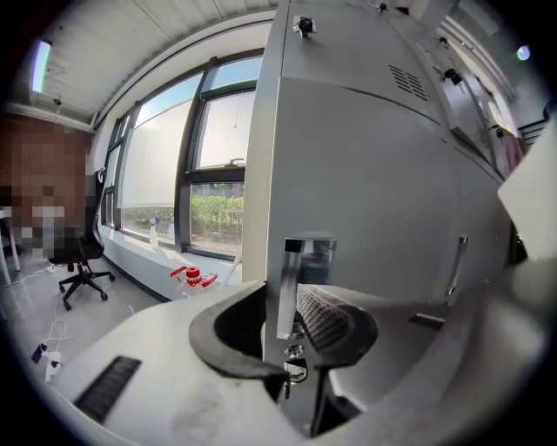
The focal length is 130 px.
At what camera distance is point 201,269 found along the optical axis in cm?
80.7

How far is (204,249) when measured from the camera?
1044 mm

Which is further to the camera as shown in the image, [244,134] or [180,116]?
[180,116]

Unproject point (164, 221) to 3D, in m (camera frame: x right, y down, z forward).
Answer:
(-1.188, 0.020, 1.092)

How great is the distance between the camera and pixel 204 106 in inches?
37.06

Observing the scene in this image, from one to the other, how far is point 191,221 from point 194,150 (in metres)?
0.66

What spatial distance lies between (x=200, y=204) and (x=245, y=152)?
0.60 meters

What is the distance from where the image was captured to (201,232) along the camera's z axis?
1.09 meters

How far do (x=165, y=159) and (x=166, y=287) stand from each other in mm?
1284

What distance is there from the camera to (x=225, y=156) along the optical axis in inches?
37.88

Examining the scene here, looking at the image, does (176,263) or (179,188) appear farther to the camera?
(179,188)

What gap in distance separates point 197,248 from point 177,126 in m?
1.36

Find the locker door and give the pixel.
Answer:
(365, 192)

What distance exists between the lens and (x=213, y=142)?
974mm

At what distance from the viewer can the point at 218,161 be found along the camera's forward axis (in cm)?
98.1

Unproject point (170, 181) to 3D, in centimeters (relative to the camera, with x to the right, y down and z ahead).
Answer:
(-112.5, -39.1, 109.0)

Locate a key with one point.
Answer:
[295, 370]

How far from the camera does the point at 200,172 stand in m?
0.98

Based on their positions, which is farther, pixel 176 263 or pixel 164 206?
pixel 164 206

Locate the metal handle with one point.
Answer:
(293, 287)
